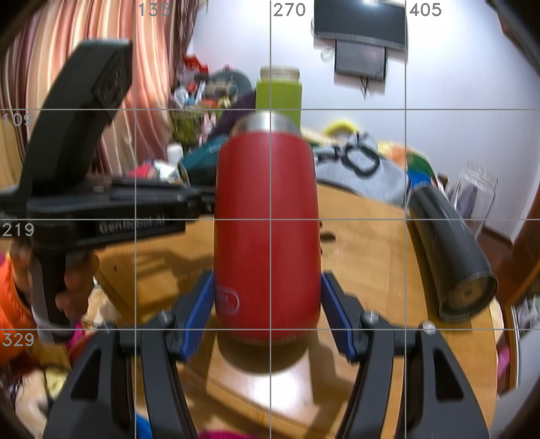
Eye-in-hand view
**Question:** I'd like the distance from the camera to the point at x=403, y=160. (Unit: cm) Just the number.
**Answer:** 70.6

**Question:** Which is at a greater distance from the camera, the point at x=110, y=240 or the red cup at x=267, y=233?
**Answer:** red cup at x=267, y=233

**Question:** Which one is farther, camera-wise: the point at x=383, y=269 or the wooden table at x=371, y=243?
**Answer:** wooden table at x=371, y=243

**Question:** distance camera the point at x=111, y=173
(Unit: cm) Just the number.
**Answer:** 136.0

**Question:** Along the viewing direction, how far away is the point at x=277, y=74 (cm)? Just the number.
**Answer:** 21.0

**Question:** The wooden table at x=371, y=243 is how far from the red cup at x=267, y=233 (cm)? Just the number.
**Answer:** 16.7

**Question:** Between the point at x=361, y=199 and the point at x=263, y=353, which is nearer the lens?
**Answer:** point at x=263, y=353

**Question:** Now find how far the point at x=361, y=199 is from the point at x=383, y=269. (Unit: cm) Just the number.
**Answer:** 15.8

